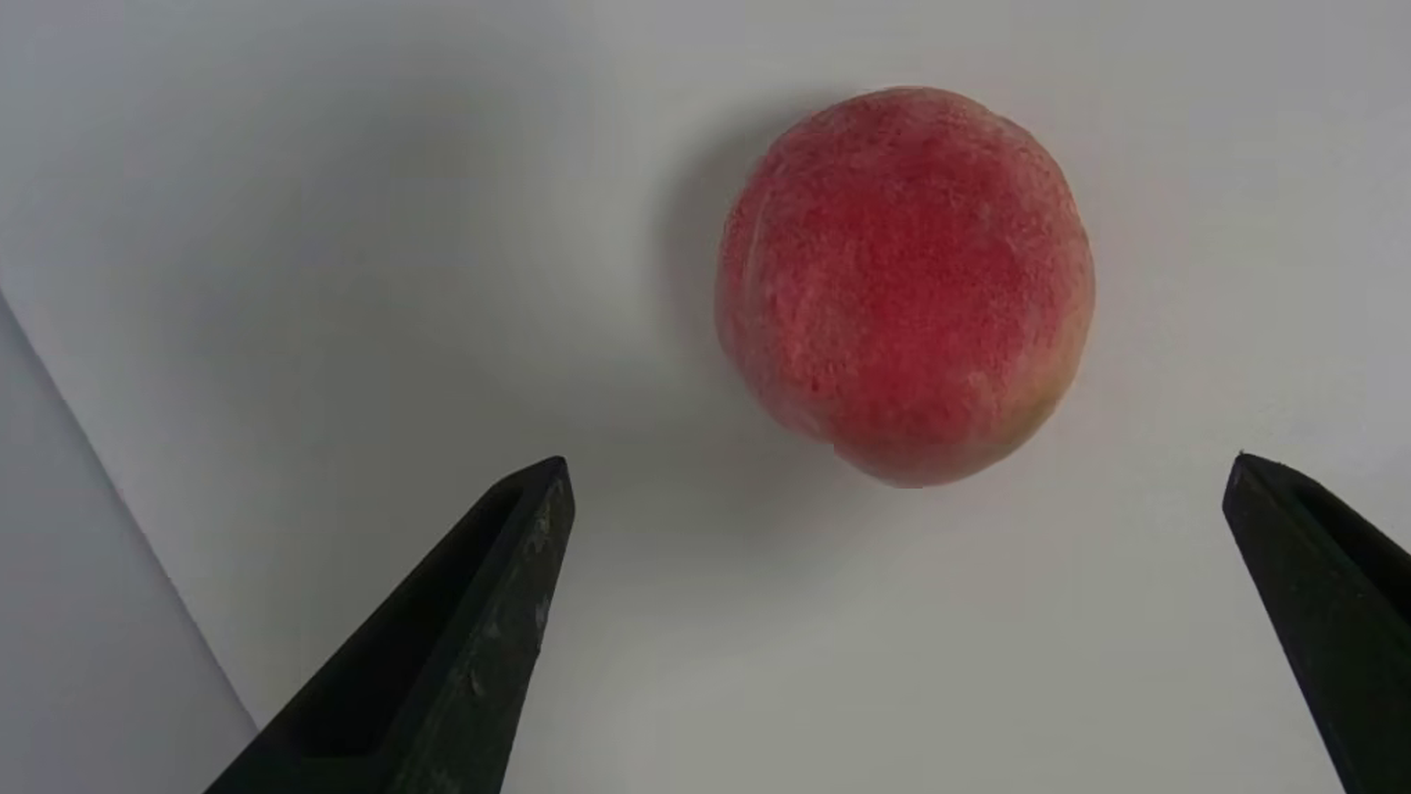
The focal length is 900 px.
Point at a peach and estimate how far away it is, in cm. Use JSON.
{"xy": [905, 283], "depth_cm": 14.3}
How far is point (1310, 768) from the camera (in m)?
0.223
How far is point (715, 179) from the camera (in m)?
0.217
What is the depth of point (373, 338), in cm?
24.7
